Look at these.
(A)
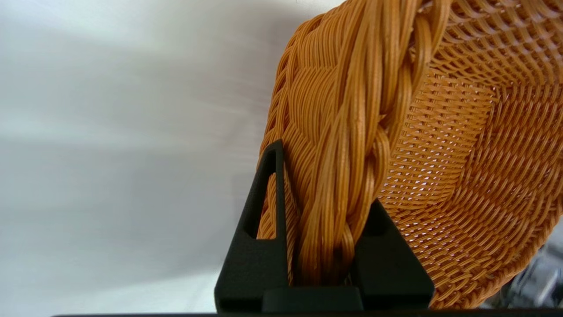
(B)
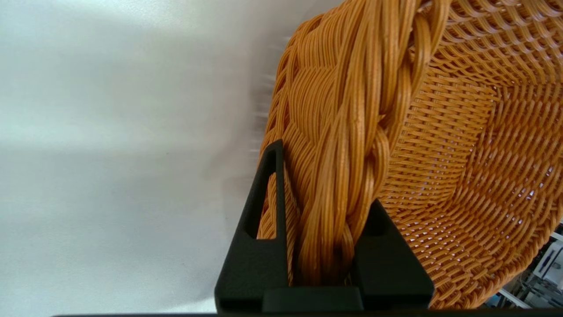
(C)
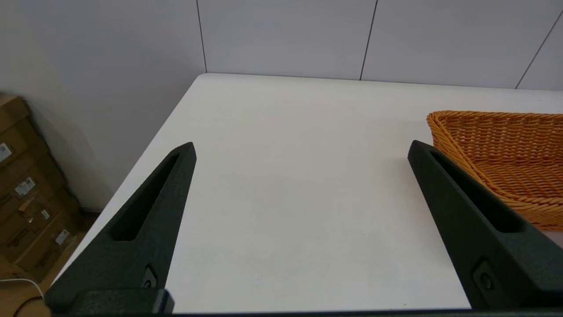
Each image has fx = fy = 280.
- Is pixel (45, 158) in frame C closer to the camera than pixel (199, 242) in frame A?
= nope
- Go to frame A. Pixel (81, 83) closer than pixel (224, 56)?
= yep
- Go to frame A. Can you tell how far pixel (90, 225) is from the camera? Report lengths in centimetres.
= 17
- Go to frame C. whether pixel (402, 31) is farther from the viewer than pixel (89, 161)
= nope
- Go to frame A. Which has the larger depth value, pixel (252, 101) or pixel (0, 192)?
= pixel (252, 101)
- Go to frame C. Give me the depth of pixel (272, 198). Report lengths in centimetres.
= 40
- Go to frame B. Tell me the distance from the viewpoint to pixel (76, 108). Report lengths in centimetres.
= 11
